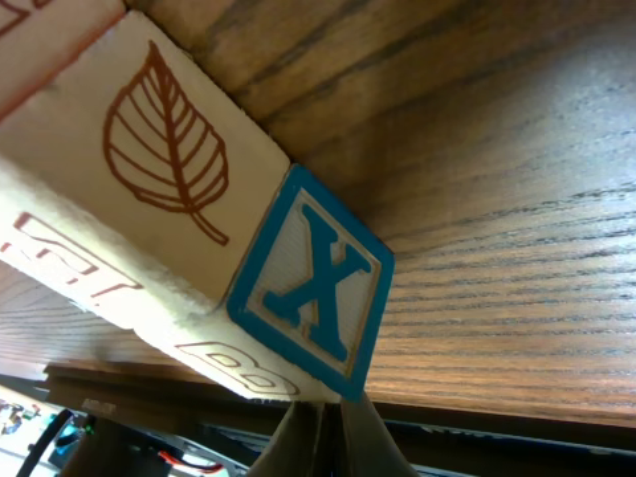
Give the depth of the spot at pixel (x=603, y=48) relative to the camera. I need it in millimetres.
44mm.
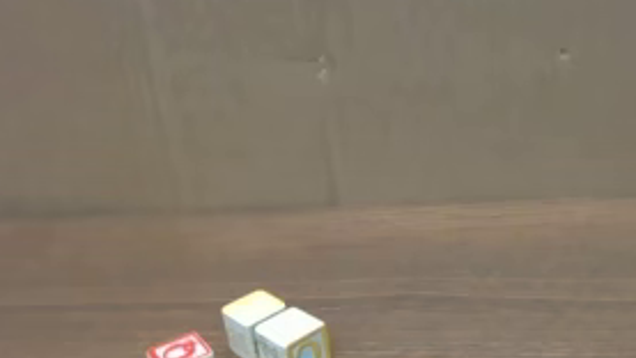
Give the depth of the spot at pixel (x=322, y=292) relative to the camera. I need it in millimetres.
521mm.
